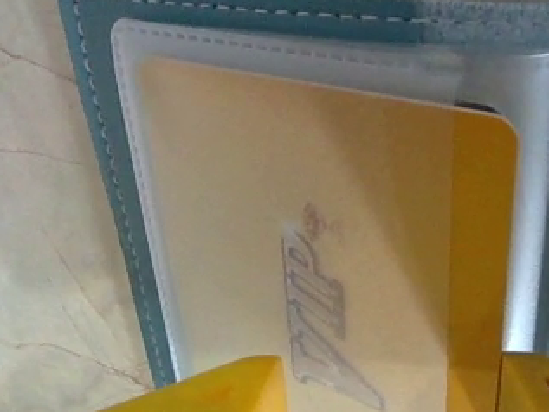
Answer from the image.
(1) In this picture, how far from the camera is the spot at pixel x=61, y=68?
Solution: 122 millimetres, roughly.
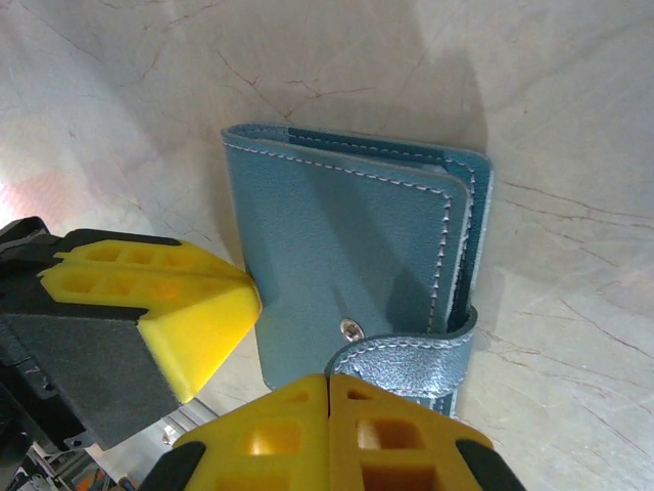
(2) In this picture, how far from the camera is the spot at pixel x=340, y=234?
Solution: 105 millimetres, roughly.
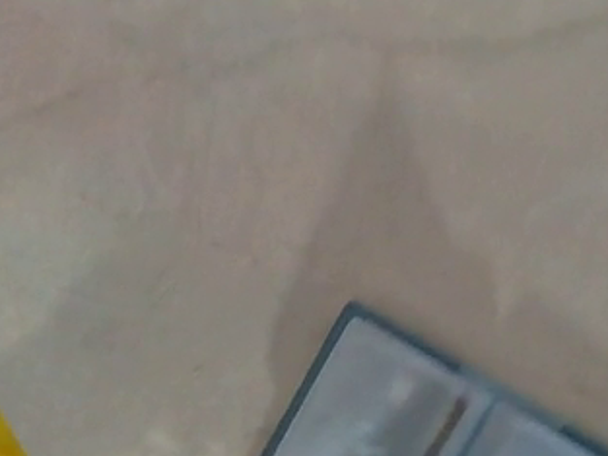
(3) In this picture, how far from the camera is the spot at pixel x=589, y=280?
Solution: 274 millimetres, roughly.
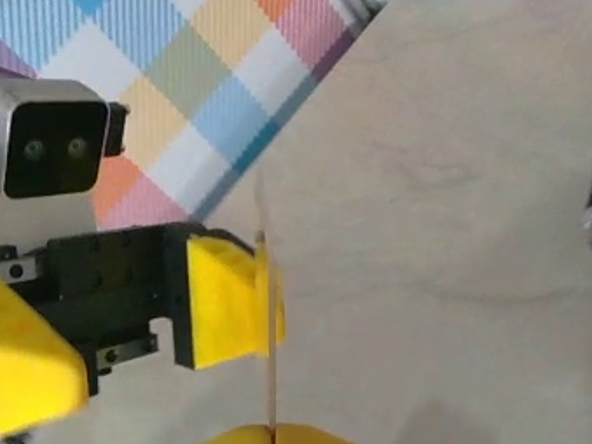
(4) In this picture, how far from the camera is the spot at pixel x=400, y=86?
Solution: 762 millimetres, roughly.
